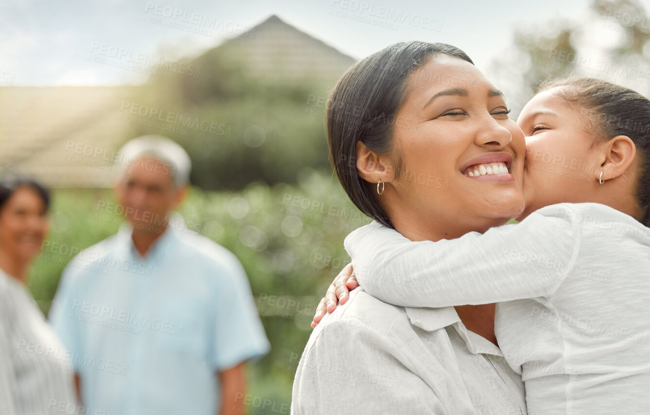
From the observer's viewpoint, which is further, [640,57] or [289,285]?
[640,57]

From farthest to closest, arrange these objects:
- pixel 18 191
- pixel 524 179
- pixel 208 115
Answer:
pixel 208 115, pixel 18 191, pixel 524 179

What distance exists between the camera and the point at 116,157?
33.0 feet

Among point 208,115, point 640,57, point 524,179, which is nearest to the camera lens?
point 524,179

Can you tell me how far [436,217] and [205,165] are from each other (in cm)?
949

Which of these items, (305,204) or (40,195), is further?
(305,204)

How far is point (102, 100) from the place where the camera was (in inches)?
489

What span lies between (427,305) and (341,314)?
16 cm

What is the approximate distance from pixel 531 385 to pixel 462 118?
560mm

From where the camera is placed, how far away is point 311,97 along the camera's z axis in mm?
10115

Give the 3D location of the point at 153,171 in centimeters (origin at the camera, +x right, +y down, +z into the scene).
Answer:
(-96, -20, 382)

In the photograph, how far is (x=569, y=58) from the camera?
22.5 ft

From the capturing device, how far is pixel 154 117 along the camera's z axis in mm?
11648

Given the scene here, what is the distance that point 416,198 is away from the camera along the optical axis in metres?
1.47

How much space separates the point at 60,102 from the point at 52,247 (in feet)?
25.6

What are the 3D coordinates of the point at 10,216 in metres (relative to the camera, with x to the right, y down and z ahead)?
(-1.69, 0.05, 3.69)

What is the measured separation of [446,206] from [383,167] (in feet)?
0.56

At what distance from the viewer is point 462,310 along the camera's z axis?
4.76 feet

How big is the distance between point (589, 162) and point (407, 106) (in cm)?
49

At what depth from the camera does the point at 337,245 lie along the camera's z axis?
207 inches

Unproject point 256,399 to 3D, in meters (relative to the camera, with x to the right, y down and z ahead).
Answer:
(-0.44, 1.24, 4.35)

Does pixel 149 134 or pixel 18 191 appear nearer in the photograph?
pixel 18 191

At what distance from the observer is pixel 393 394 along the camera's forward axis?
1.12 m
